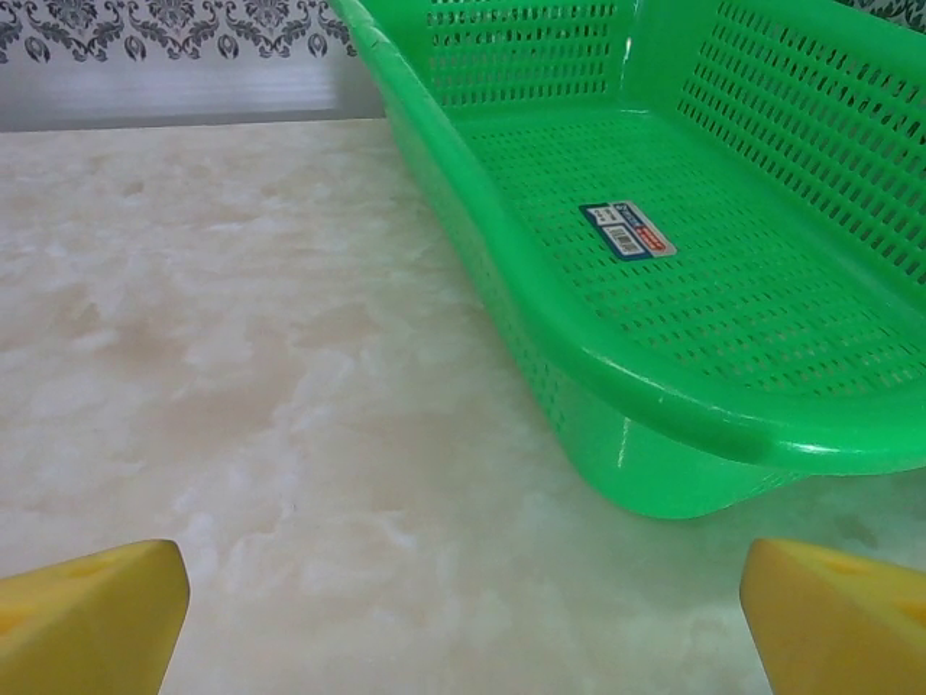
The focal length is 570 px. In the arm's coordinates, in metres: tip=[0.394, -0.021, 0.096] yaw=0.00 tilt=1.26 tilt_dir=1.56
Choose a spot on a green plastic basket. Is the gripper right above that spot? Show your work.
Green plastic basket: at (680, 464)
Going straight down, the gripper lands: below the picture
Offset right in the picture ≈ 0.058 m
Offset up in the picture ≈ 0.045 m
Picture right, in the arm's axes = (cos(yaw), sin(yaw)) = (cos(0.00), sin(0.00)) = (1.000, 0.000)
Picture up, in the arm's axes = (-sin(yaw), cos(yaw)) = (0.000, 1.000)
Move = offset right · picture right + offset up · picture up = 0.058 · (1.000, 0.000) + 0.045 · (0.000, 1.000) = (0.058, 0.045) m
Target = tip + move = (0.394, -0.021) + (0.058, 0.045) = (0.452, 0.024) m
Length of the move = √(0.058² + 0.045²) = 0.073 m
Lined up (within 0.02 m)? 0.073 ≥ 0.02, so no
